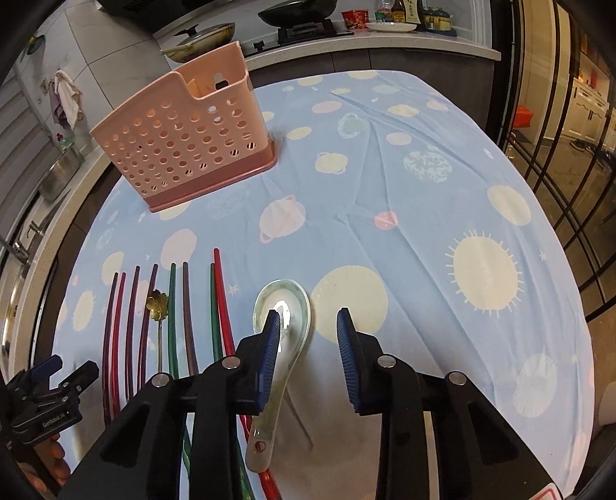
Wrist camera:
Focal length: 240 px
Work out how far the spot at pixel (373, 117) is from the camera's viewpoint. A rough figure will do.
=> around 268 millimeters
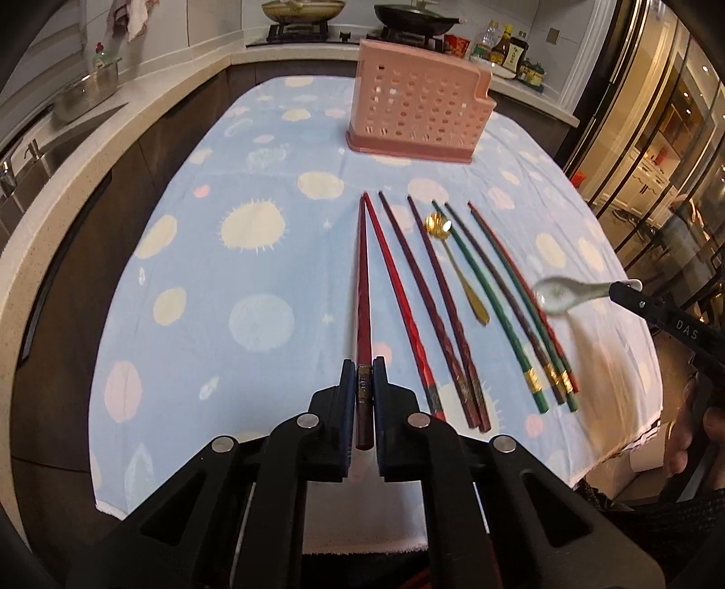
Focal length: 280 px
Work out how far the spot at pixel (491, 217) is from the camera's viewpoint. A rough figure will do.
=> around 294 millimeters
